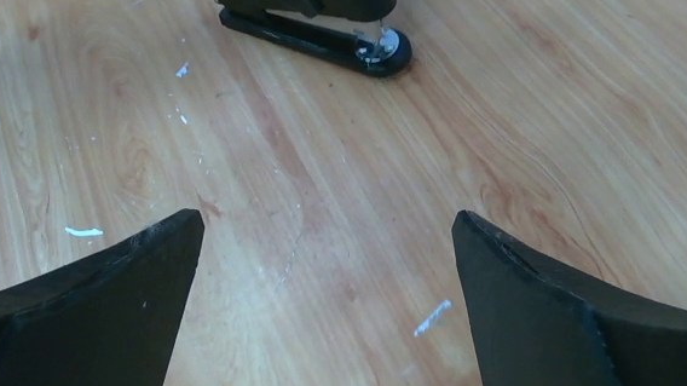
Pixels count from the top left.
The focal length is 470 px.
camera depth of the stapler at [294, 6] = 27.4 centimetres
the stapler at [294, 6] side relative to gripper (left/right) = left
